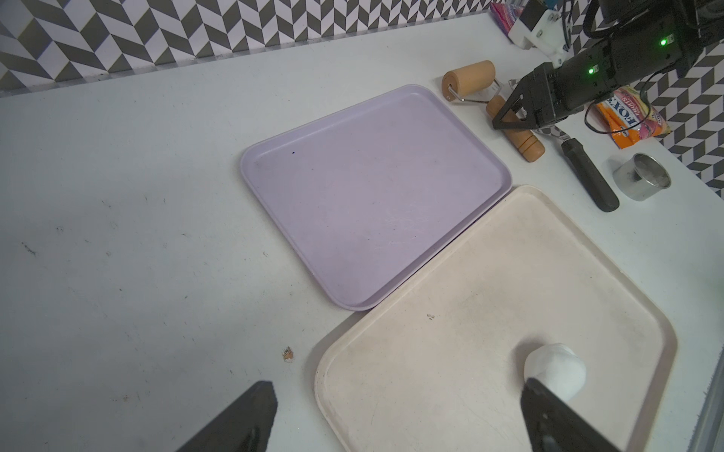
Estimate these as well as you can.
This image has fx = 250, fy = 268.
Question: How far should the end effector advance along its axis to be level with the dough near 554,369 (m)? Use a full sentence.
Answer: The approach-axis offset between the TCP and the dough near 554,369 is 0.10 m.

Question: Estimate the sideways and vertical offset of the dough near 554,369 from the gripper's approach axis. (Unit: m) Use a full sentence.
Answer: Aligning the claw with the dough near 554,369 in the end effector's frame takes 0.18 m to the right and 0.14 m down.

